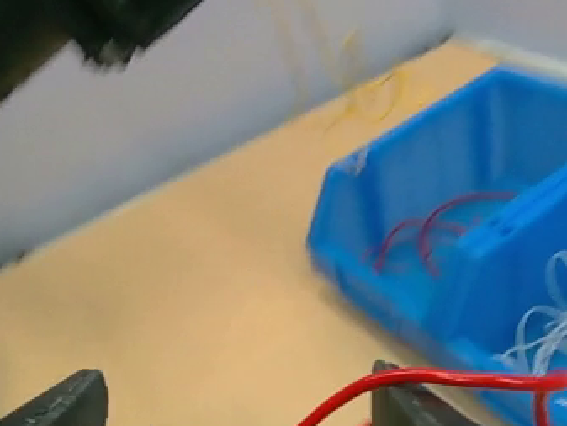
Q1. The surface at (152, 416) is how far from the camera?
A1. 52.3 centimeters

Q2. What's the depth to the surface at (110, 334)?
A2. 61.2 centimeters

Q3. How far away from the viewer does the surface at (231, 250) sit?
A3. 67.4 centimeters

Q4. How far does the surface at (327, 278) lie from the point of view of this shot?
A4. 60.9 centimeters

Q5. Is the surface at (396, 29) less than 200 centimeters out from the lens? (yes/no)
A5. Yes

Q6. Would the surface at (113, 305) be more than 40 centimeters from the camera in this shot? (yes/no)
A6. Yes

